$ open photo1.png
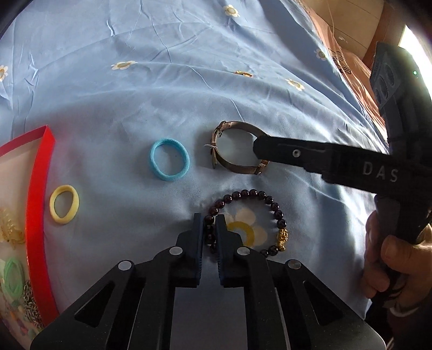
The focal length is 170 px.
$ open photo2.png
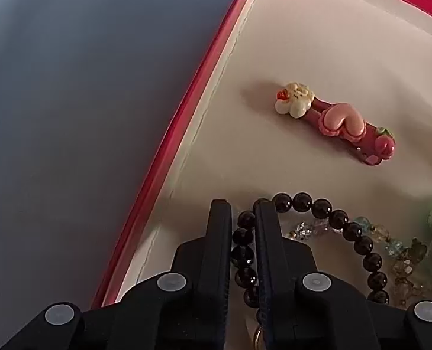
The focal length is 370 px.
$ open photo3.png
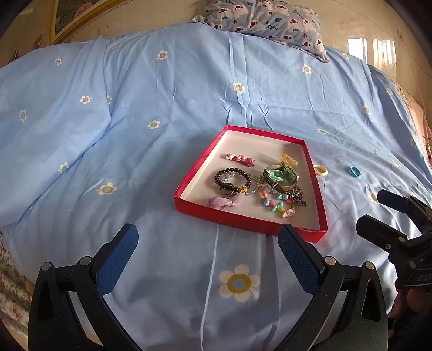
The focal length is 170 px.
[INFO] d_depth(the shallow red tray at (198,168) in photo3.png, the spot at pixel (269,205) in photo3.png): 5.0 cm
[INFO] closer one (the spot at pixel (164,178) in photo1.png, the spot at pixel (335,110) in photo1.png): The spot at pixel (164,178) in photo1.png
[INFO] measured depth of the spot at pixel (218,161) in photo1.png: 14.9 cm
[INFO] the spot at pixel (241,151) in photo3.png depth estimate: 36.9 cm
